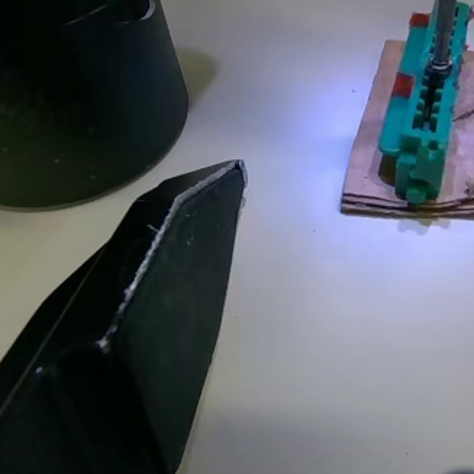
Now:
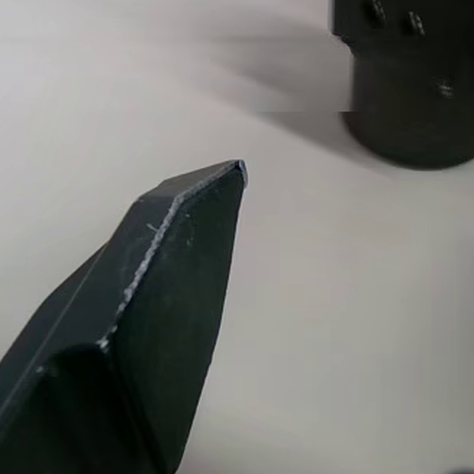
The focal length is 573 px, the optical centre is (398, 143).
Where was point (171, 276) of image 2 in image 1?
on the gripper
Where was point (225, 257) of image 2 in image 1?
on the gripper
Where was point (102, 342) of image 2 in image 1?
on the gripper
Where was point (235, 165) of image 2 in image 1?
on the gripper
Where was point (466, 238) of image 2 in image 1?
hidden
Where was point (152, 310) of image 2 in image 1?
on the gripper
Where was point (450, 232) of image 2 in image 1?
hidden
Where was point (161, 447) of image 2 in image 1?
on the gripper
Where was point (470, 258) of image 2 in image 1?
hidden
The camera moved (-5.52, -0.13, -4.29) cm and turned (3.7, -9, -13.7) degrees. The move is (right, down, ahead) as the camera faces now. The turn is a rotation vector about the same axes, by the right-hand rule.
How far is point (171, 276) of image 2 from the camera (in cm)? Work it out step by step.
Same point in image 1: it moves with the camera, so can't triangulate
Depth by eye ~ 6.8 cm
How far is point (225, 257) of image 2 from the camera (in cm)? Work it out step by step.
Same point in image 1: it moves with the camera, so can't triangulate
Depth by eye ~ 8.8 cm
